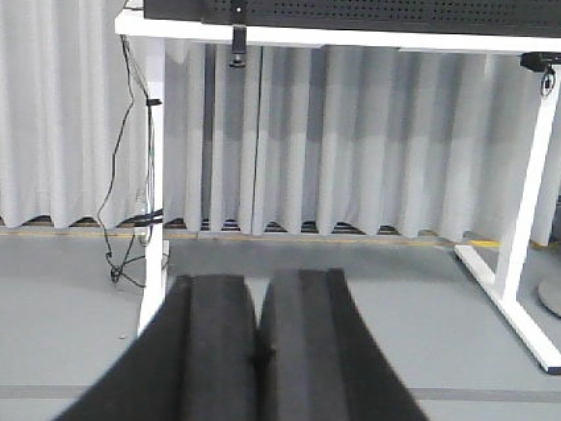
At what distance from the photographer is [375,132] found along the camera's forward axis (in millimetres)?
2193

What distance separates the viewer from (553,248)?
2424mm

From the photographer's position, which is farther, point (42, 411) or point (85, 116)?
point (85, 116)

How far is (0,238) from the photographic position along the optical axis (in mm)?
2166

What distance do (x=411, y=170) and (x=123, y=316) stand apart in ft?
3.549

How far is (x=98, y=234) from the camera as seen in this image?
87.77 inches

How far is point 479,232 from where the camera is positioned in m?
2.443

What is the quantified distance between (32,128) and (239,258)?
81.1cm

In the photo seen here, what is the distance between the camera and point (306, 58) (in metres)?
2.050

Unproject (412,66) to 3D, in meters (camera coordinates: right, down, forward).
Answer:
(0.436, -0.475, 2.140)

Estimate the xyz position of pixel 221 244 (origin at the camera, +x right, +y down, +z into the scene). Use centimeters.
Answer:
(-20.4, 11.8, 225.5)

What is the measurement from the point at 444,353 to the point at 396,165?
73.2 centimetres

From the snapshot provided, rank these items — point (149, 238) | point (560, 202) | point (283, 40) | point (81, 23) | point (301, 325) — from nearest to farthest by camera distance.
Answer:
point (301, 325)
point (283, 40)
point (149, 238)
point (81, 23)
point (560, 202)

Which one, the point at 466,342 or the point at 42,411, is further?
the point at 466,342

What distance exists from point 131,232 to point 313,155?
683 mm

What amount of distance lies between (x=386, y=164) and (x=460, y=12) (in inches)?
36.71

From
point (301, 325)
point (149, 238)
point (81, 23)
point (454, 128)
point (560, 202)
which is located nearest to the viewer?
point (301, 325)

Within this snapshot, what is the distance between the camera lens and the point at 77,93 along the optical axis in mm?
2089

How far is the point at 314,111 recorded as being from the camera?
216.6cm

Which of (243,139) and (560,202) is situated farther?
(560,202)

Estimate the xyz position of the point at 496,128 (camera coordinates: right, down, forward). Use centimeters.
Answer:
(74.3, -28.3, 226.3)

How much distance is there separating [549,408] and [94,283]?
125.2 centimetres

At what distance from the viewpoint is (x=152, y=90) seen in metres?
1.596
